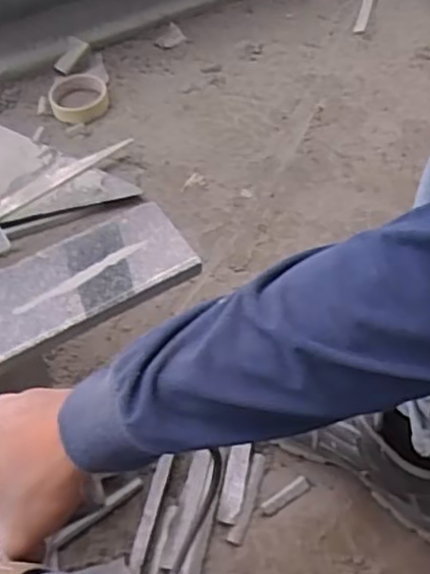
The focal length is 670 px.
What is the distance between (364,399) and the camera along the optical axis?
13.45 inches

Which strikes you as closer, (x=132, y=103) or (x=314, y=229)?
(x=314, y=229)

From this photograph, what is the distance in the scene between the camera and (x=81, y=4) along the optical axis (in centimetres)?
101.9

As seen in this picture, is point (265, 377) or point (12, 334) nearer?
point (265, 377)

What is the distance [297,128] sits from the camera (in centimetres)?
93.1

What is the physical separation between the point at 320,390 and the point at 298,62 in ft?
2.59

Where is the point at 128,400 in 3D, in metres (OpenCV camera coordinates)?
(-0.044, 0.057, 0.349)

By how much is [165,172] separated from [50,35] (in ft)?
0.95

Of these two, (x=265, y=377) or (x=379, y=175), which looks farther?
(x=379, y=175)

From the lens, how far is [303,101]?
3.134 ft

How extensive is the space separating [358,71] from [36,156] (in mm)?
498

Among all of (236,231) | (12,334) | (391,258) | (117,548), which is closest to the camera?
(391,258)

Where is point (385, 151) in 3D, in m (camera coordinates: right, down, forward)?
(0.237, -0.190, 0.909)

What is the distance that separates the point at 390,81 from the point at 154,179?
1.346ft

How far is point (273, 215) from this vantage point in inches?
33.67

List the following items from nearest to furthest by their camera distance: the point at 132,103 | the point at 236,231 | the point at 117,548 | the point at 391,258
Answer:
the point at 391,258 < the point at 117,548 < the point at 236,231 < the point at 132,103

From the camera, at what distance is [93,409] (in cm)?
36.3

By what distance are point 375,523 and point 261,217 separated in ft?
1.27

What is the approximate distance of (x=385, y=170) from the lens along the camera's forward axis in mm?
888

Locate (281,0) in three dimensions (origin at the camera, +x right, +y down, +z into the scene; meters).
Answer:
(0.114, -0.490, 1.102)

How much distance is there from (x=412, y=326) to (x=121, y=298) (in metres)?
0.27

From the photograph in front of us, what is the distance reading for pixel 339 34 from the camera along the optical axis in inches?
41.81

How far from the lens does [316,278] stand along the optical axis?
34.3 cm
